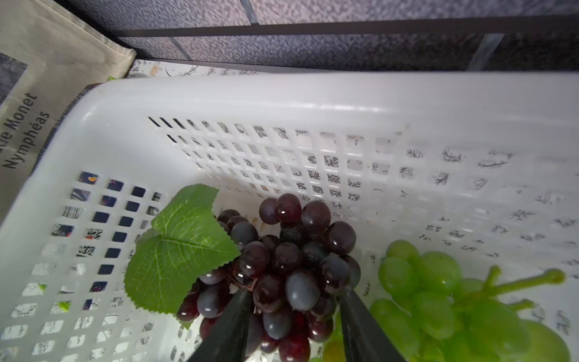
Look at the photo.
Quick one: fingertip distance to the green leaf at column 175, row 251 in millimetres? Answer in JSON.
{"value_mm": 78}
